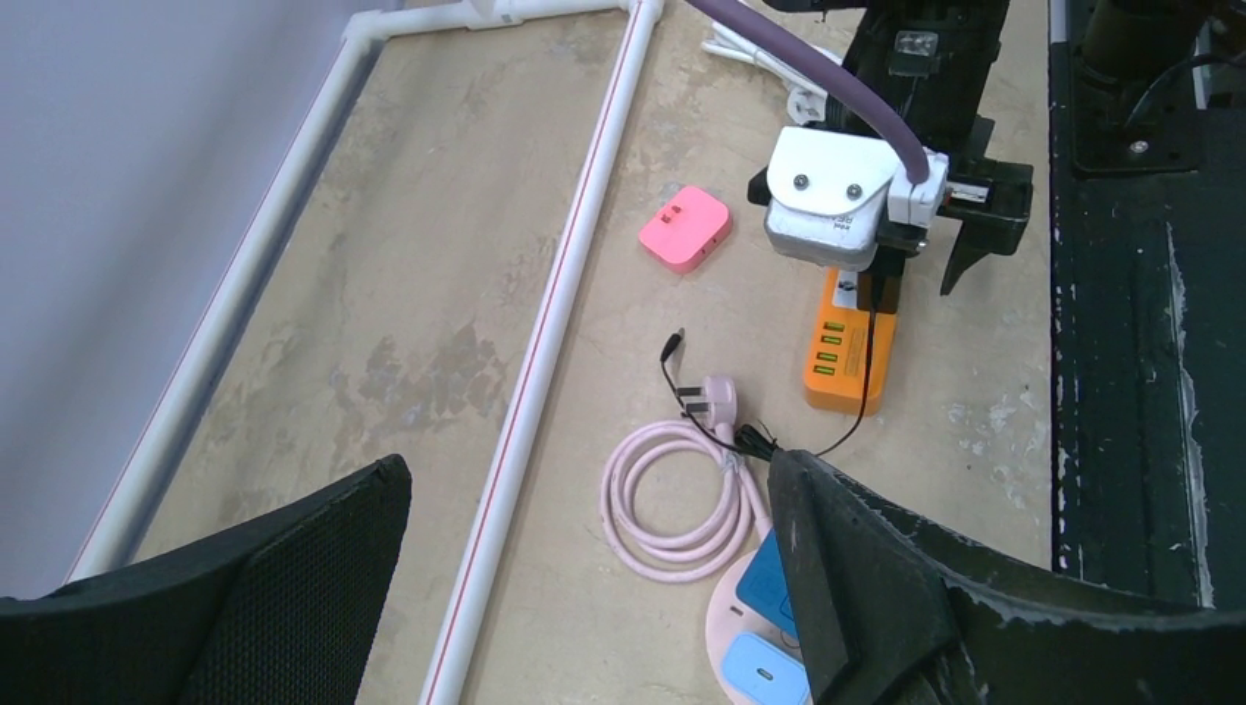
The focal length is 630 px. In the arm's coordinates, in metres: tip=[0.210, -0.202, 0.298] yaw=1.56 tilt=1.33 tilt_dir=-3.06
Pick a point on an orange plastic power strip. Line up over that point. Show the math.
Orange plastic power strip: at (836, 348)
Where the gripper would land: (746, 576)
Offset right in the picture ≈ 0.059 m
Offset up in the picture ≈ 0.146 m
Picture right, in the arm's axes = (cos(yaw), sin(yaw)) = (cos(1.56), sin(1.56)) = (0.011, 1.000)
Picture up, in the arm's axes = (-sin(yaw), cos(yaw)) = (-1.000, 0.011)
Move = offset right × picture right + offset up × picture up = 0.059 × (0.011, 1.000) + 0.146 × (-1.000, 0.011) = (-0.145, 0.061) m
Goal = tip + move = (0.210, -0.202) + (-0.145, 0.061) = (0.065, -0.141) m
Length of the move = √((-0.145)² + 0.061²) = 0.157 m
Already lined up (within 0.02 m)? 0.157 ≥ 0.02, so no
